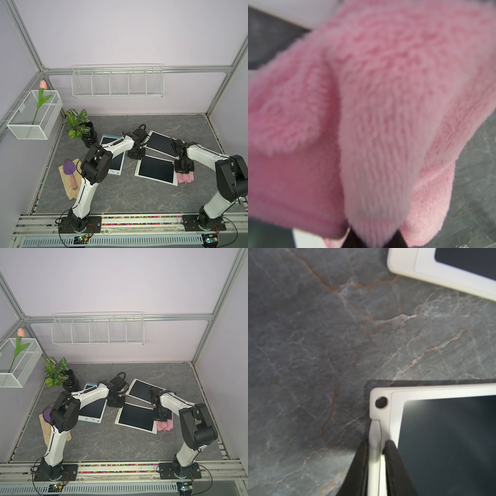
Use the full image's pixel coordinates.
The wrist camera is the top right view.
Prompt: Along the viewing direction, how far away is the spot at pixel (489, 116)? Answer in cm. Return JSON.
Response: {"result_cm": 11}

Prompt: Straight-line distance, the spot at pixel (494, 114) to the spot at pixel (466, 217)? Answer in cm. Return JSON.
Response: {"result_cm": 13}

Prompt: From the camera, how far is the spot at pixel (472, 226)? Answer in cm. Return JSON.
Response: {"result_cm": 18}

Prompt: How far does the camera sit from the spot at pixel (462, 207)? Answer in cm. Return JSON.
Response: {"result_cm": 15}

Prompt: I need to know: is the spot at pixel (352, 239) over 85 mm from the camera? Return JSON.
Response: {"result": false}

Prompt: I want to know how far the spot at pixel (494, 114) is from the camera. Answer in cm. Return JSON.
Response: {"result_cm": 11}

